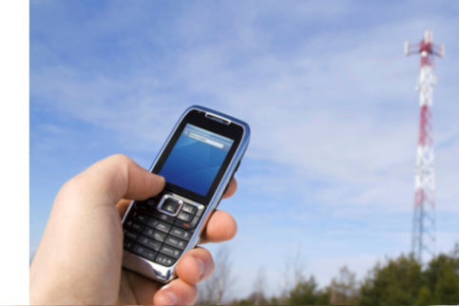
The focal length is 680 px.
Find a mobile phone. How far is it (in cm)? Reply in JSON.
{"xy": [183, 191], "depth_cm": 42.9}
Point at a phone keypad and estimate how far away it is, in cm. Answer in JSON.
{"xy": [160, 230], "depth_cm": 41.5}
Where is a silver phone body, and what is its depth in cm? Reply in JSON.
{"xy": [208, 210], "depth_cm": 42.8}
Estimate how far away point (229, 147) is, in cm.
44.8
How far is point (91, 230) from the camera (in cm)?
37.2
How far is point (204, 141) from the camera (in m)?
0.450
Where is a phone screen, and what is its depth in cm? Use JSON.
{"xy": [196, 159], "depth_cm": 44.0}
